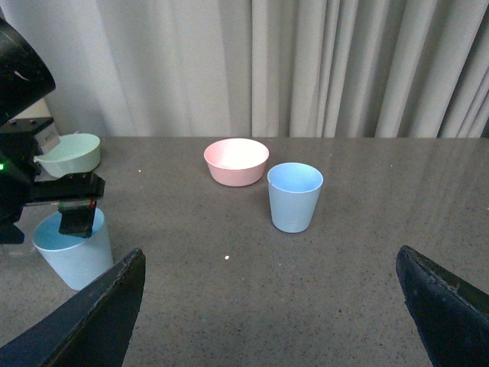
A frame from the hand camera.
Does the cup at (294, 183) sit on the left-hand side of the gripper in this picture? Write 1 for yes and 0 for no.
0

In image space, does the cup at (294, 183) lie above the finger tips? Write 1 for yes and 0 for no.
1

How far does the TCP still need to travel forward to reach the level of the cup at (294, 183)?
around 32.8 centimetres

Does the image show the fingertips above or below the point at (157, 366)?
above

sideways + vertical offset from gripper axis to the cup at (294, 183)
6.6 centimetres right; 15.6 centimetres down

